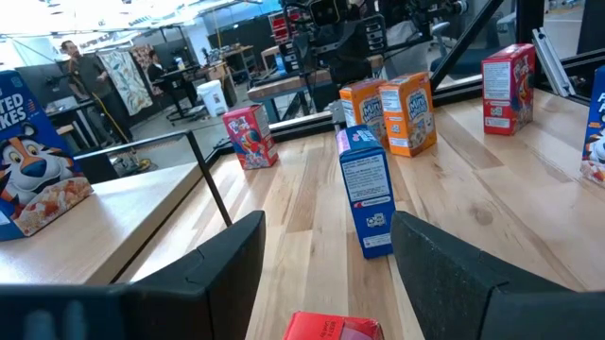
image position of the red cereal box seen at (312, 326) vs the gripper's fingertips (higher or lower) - lower
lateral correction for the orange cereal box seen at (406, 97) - right
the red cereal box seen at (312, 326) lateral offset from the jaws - 7 mm left
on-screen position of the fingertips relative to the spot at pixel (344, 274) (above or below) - above
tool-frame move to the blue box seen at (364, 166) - 44 mm right, 35 mm down and 168 mm forward
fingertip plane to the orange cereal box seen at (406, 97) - 387 mm
